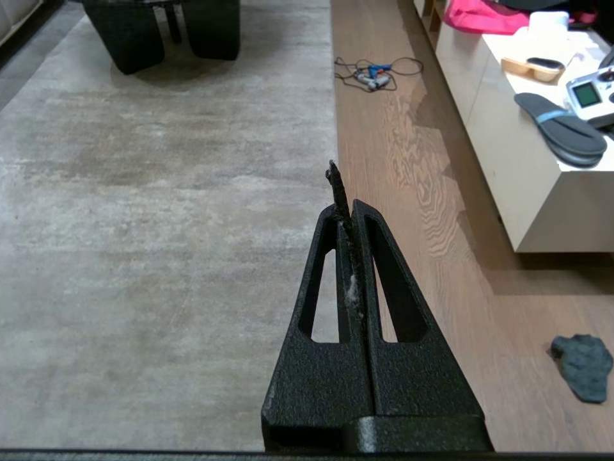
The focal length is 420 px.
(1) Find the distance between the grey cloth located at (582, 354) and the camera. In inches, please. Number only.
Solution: 39.8
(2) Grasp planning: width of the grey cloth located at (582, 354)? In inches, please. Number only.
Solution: 5.1
